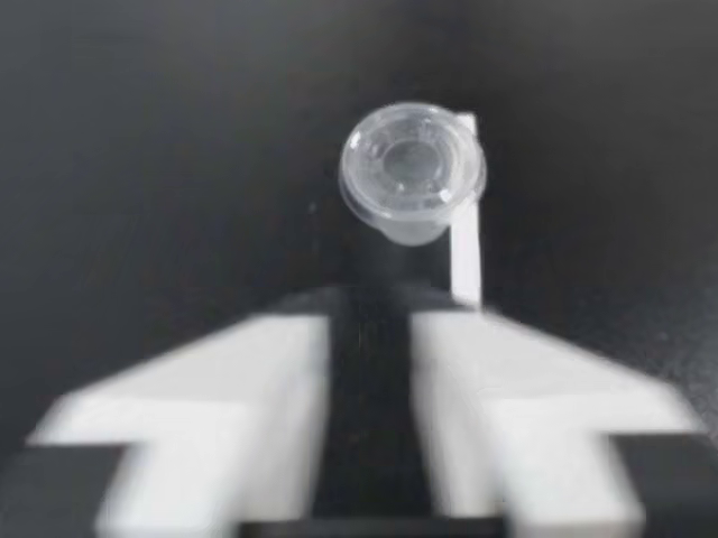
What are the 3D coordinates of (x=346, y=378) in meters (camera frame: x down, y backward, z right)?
(0.035, -0.222, -0.011)

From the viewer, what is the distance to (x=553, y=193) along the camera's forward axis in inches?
9.64

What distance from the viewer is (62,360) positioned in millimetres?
230

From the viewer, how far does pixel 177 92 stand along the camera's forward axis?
274mm

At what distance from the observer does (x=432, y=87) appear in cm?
26.7

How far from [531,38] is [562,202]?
7.2 cm

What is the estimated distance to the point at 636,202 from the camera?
242 millimetres

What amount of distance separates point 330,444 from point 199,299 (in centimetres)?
6.6

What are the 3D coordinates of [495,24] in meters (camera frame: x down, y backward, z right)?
(-0.094, -0.278, 0.044)

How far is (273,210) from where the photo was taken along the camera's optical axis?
0.250 metres

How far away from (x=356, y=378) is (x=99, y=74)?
0.160m

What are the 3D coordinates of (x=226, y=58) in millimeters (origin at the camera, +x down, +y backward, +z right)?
(-81, -280, -61)

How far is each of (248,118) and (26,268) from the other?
9.4 cm

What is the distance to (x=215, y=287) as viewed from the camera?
0.238 metres

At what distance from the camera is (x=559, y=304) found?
228 mm

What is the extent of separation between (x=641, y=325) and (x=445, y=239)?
0.222 feet

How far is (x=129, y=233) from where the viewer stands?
248 mm

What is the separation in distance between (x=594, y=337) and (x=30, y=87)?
8.99 inches
